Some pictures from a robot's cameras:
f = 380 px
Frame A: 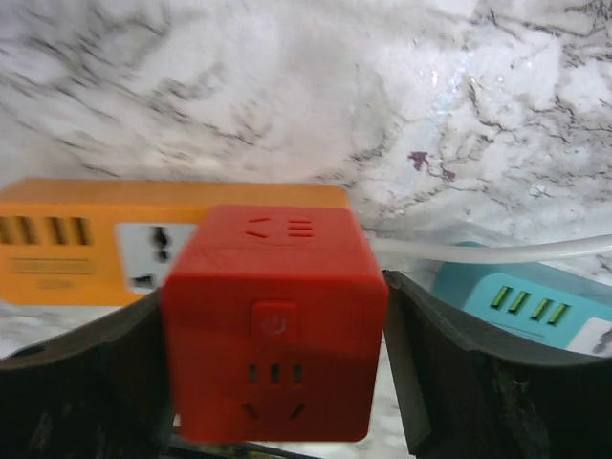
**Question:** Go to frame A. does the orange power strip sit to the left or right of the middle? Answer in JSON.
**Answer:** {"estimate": "left"}

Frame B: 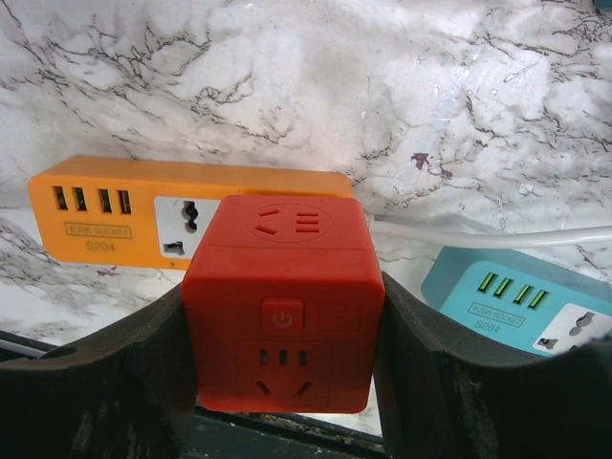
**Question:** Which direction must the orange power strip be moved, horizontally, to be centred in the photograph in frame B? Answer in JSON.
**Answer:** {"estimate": "right"}

